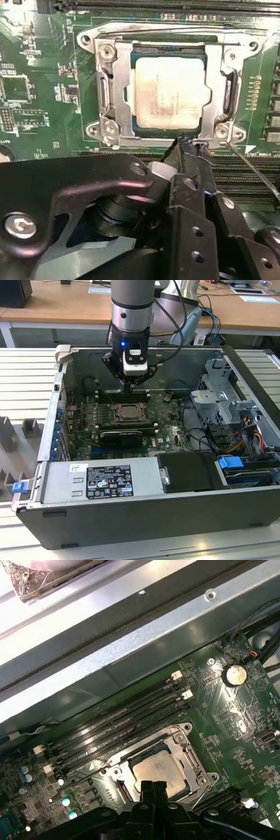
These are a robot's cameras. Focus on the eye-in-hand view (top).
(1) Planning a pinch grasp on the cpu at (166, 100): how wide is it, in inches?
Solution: around 1.8 inches
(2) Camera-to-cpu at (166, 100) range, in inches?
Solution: around 8.1 inches
